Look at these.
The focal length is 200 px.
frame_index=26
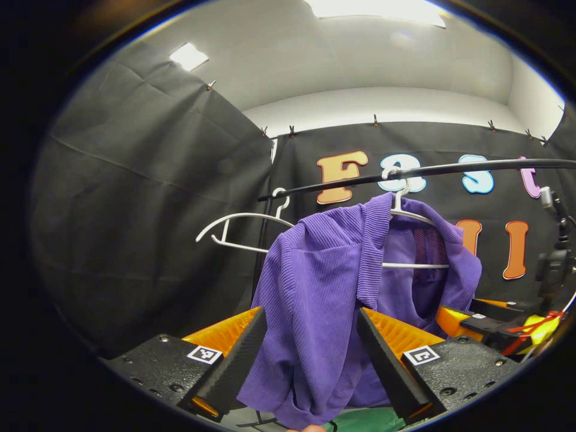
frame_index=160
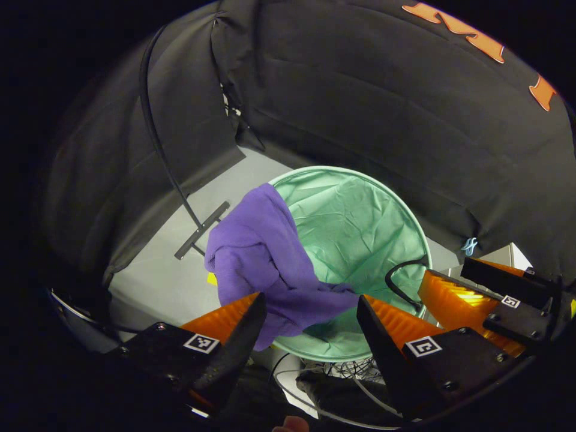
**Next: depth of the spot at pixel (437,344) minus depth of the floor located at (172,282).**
about -22 inches

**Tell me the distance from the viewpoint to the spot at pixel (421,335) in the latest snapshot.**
about 3 inches

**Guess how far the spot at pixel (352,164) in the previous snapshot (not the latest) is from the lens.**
about 36 inches

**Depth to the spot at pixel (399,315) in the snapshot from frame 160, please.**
about 4 inches

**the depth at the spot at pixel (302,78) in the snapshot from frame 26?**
about 72 inches

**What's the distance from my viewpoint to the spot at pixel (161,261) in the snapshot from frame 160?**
about 25 inches

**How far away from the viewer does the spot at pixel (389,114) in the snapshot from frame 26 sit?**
about 60 inches

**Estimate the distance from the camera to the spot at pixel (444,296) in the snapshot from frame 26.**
about 8 inches

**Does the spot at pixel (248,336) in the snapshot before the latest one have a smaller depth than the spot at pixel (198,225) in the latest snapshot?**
yes

